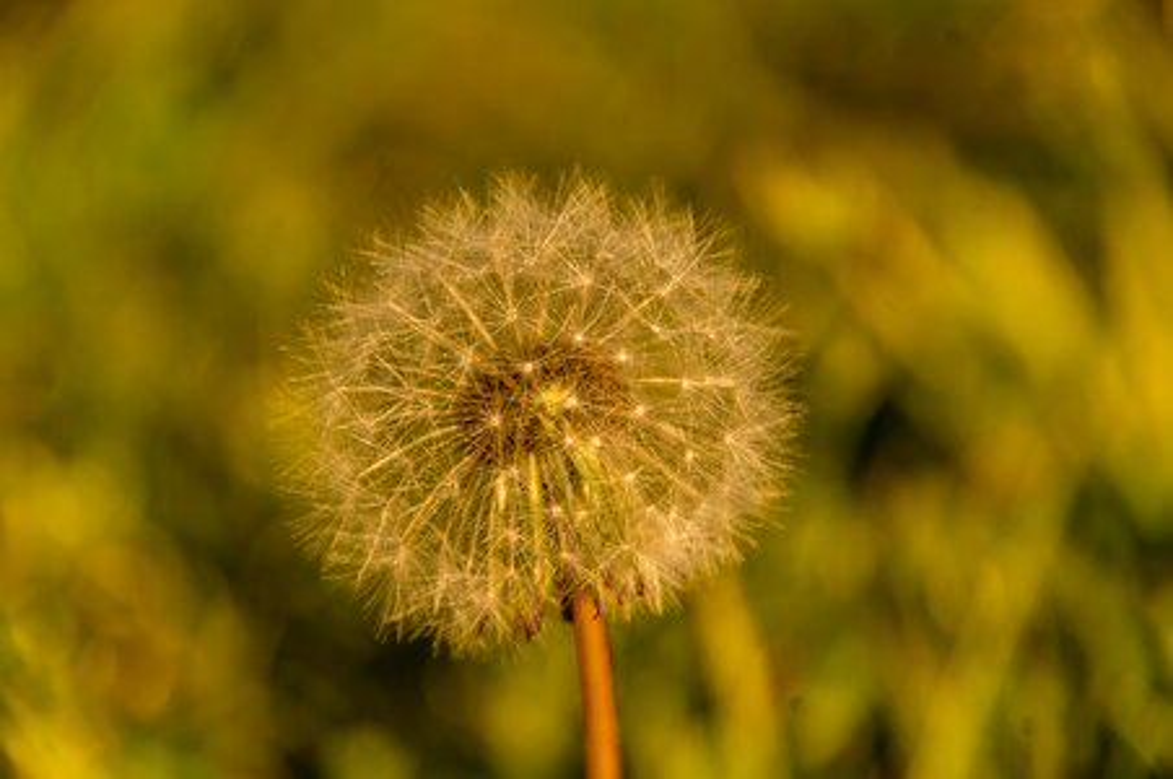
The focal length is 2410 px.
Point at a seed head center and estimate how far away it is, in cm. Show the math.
Location: (541, 401)
Opposite edges: (458, 421), (626, 383)
Apparent size = √((626 − 458)² + (421 − 383)²) = 172 px
True size ≈ 1.5 cm
Distance from the camera = focal length × true size ÷ apparent size = 2410 × 1.5 ÷ 172 = 21.0 cm
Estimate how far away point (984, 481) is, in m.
0.260
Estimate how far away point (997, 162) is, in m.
0.270
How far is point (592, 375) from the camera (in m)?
0.211
